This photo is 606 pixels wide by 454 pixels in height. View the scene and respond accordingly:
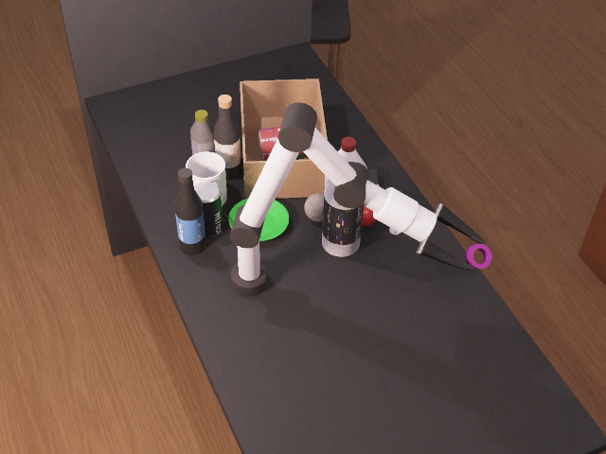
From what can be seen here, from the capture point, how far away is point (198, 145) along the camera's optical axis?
6.992 ft

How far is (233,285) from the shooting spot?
6.389ft

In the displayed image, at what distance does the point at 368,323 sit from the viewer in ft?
6.25

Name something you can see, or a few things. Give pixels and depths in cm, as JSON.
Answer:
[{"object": "bottle", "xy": [189, 216], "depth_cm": 192.7}, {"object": "can", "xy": [210, 207], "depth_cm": 198.6}]

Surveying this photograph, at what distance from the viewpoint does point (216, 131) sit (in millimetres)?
2090

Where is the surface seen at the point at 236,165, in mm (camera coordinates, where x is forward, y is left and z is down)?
(2161, 161, -150)

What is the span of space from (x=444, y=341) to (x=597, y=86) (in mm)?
1994

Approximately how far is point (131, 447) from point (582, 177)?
1.80m

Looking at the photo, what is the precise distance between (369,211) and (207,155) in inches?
15.86

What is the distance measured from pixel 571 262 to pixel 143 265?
4.498 feet

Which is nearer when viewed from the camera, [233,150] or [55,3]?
[233,150]

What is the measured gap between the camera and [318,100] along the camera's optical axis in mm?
2241

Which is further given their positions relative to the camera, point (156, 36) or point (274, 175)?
point (156, 36)

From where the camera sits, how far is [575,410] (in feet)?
5.81

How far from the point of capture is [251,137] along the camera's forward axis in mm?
2290

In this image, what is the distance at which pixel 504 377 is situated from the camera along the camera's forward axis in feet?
5.97

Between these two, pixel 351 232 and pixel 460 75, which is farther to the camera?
pixel 460 75

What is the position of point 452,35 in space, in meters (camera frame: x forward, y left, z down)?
(3.705, -0.617, -0.793)
